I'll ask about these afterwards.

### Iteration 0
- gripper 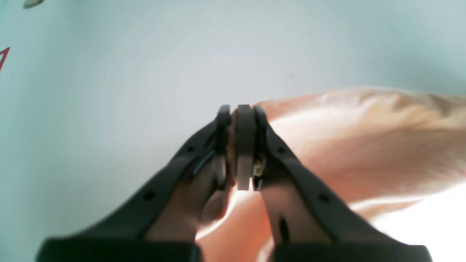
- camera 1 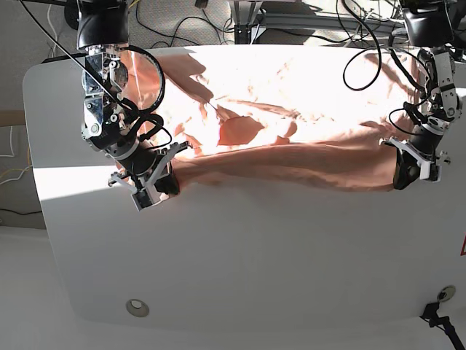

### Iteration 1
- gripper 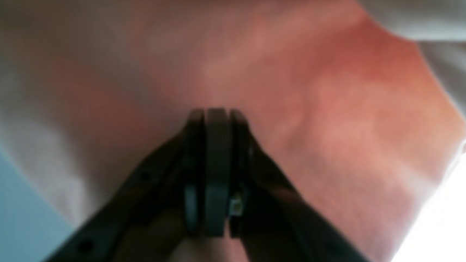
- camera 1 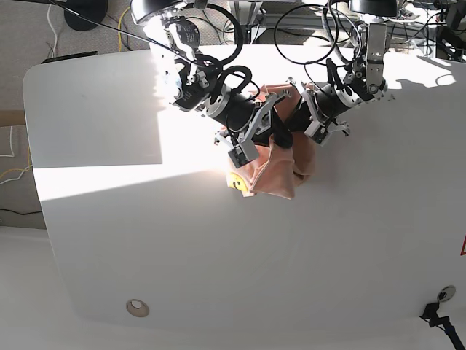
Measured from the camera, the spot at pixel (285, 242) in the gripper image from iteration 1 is 0.07 metres away.
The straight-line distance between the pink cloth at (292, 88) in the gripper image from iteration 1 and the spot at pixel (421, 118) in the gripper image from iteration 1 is 0.07 metres.
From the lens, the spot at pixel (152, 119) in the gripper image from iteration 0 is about 0.22 metres away.
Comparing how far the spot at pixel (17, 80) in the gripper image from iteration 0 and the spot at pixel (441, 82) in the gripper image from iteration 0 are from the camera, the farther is the spot at pixel (17, 80) in the gripper image from iteration 0.
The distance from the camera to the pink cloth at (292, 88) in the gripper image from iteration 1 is 0.14 metres.
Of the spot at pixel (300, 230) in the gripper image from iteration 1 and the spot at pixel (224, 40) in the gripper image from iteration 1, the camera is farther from the spot at pixel (224, 40) in the gripper image from iteration 1.
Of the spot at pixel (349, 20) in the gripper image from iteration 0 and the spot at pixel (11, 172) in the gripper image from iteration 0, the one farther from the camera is the spot at pixel (349, 20) in the gripper image from iteration 0.
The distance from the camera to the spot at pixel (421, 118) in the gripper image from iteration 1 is 0.16 metres.
